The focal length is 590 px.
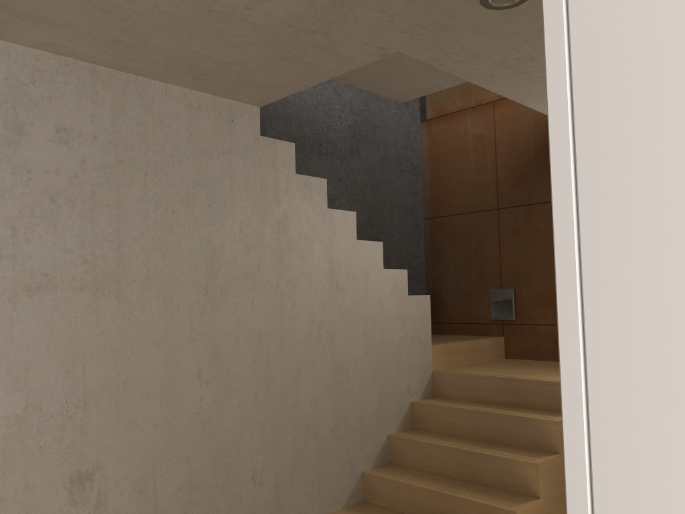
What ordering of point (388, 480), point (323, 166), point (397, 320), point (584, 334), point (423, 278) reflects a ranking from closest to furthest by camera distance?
point (584, 334) → point (388, 480) → point (397, 320) → point (323, 166) → point (423, 278)

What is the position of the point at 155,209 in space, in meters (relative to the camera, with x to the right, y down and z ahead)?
(-0.89, -0.22, 2.82)

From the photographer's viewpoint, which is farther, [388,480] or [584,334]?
[388,480]

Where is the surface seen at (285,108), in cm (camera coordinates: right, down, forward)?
(-43, -112, 448)

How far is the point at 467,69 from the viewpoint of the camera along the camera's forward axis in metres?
2.81

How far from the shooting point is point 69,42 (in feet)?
7.96

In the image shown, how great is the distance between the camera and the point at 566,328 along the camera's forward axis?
475 millimetres

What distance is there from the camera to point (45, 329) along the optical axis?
2.44 metres

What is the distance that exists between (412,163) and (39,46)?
3618 millimetres

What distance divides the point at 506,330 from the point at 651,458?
4.68 meters

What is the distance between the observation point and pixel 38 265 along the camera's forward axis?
95.9 inches

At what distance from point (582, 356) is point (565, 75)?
23 centimetres

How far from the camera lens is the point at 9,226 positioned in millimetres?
2369

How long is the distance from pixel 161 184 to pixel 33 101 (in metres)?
0.64

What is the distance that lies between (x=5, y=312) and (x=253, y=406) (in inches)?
51.5

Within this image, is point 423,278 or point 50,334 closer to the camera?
point 50,334

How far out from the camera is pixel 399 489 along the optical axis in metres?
3.46

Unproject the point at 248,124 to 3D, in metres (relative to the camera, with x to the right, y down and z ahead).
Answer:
(-0.51, -0.72, 3.23)

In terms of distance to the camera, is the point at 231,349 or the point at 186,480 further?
the point at 231,349

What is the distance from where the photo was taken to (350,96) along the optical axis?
4995 millimetres

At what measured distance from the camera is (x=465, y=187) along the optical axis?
208 inches

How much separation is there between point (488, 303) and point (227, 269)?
2739mm

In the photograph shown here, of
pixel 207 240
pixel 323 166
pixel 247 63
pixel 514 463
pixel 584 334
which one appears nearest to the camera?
pixel 584 334
